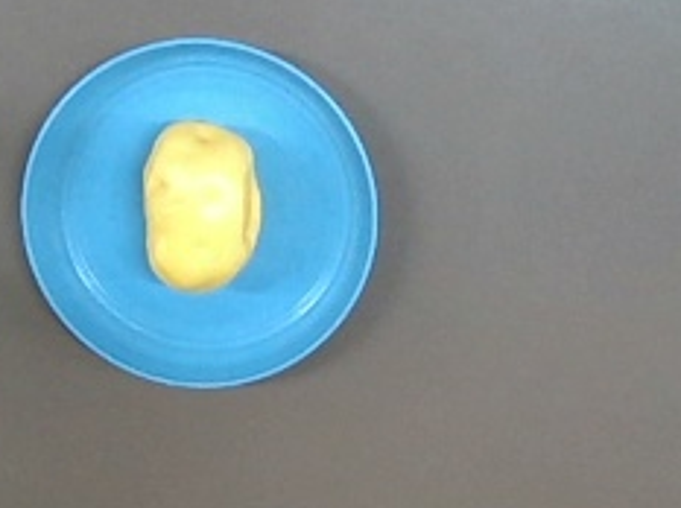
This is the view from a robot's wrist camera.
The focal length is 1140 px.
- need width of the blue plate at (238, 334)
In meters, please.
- 0.200 meters
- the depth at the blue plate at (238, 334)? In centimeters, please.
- 66.1 centimeters
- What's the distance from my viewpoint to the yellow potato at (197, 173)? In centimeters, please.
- 60.2 centimeters
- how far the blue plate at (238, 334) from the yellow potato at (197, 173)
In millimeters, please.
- 110 millimeters
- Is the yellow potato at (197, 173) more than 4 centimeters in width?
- Yes
